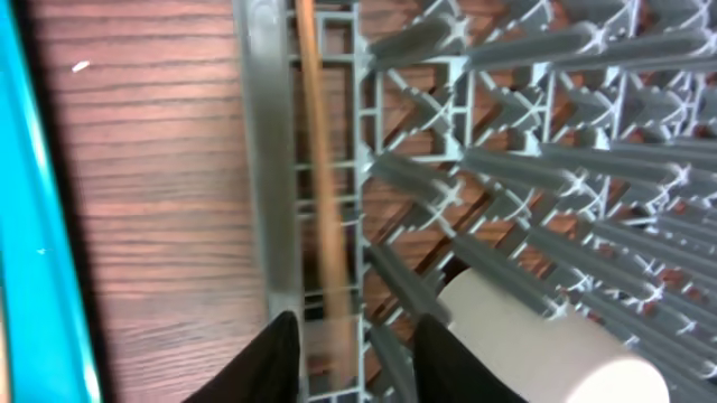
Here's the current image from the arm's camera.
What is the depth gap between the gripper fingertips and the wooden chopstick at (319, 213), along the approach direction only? I'd say 10.9 cm.
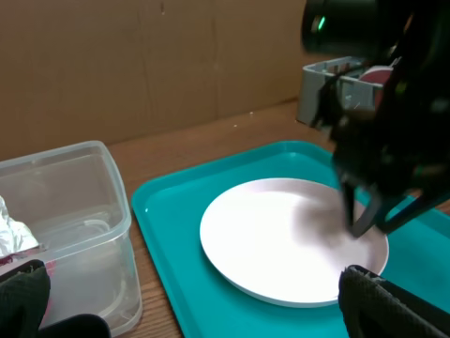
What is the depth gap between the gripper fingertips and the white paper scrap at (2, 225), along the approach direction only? I'd say 15.4 cm.
